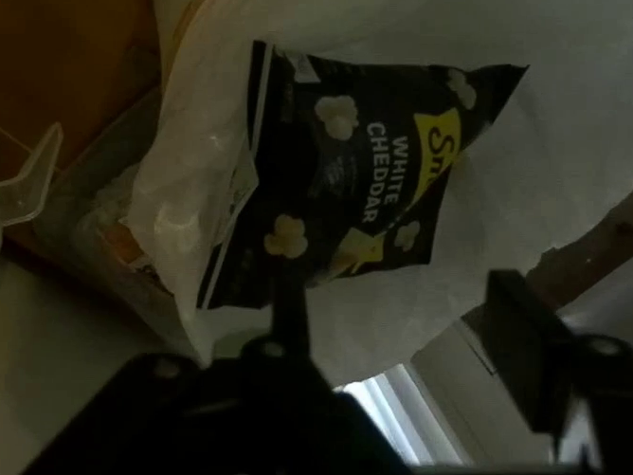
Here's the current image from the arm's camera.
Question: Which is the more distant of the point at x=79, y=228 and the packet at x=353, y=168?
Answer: the point at x=79, y=228

